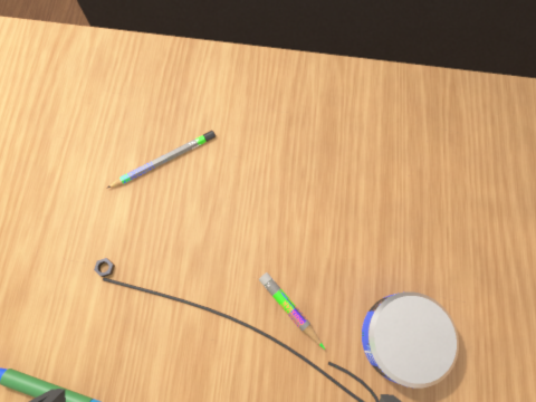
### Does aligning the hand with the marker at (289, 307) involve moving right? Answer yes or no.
yes

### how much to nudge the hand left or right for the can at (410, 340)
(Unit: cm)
14.4 right

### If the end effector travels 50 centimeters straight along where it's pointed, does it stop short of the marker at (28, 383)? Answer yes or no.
no

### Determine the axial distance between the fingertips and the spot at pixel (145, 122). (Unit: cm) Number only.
36.9

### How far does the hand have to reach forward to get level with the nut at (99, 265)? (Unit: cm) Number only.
29.3

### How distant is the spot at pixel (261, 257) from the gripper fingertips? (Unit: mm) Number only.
310

